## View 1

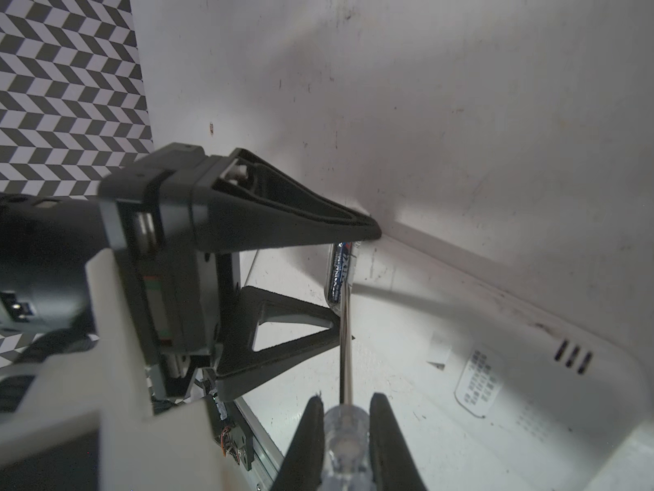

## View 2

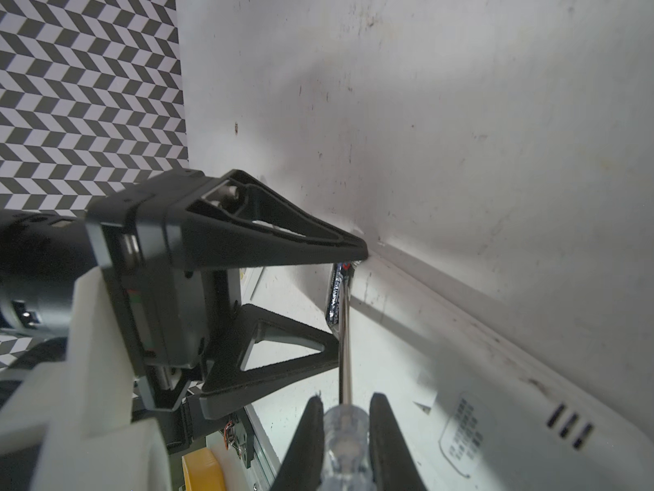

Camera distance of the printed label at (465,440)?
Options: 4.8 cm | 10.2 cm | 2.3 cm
10.2 cm
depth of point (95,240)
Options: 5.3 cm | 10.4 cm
10.4 cm
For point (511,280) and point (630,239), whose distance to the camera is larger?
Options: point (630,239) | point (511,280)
point (511,280)
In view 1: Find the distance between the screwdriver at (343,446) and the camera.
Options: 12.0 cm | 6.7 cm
6.7 cm
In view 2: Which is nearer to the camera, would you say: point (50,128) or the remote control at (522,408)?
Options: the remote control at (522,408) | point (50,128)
the remote control at (522,408)
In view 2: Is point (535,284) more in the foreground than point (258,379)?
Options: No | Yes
Yes
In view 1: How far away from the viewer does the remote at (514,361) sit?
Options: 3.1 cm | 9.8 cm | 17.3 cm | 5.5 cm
9.8 cm
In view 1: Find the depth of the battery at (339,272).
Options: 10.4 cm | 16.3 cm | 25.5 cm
16.3 cm
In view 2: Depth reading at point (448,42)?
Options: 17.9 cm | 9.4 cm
9.4 cm
